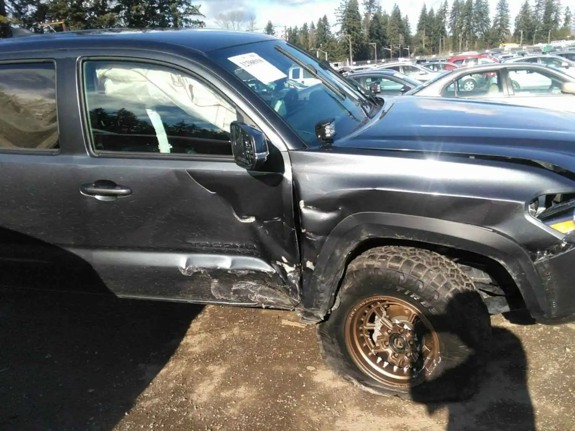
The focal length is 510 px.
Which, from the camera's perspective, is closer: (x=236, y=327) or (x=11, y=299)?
(x=236, y=327)

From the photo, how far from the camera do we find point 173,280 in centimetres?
299

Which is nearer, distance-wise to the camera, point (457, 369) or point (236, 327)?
point (457, 369)

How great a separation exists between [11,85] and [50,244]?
980 mm

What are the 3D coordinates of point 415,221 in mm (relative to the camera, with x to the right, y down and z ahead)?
(598, 30, 2376)

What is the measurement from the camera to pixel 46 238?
3.13m

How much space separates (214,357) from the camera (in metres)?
3.35

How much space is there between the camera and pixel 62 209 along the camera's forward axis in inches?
119

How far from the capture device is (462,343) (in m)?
2.47

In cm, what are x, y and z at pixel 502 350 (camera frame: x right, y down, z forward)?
(134, 84, 311)

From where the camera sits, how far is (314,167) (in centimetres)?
256

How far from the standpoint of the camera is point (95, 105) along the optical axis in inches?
117

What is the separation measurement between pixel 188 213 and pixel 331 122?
36.0 inches

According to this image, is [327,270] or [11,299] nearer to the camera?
[327,270]

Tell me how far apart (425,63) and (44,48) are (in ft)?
86.9

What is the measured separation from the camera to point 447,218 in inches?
91.7

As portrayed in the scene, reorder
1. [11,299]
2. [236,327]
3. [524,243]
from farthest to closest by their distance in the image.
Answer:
[11,299] > [236,327] > [524,243]

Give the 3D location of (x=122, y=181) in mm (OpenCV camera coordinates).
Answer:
(-901, -187, 2876)

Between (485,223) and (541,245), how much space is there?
10.3 inches

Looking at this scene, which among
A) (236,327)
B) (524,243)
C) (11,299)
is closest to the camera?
(524,243)

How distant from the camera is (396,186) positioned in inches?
94.4

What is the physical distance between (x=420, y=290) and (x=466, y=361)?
1.45 ft

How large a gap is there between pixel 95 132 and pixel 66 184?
34 centimetres
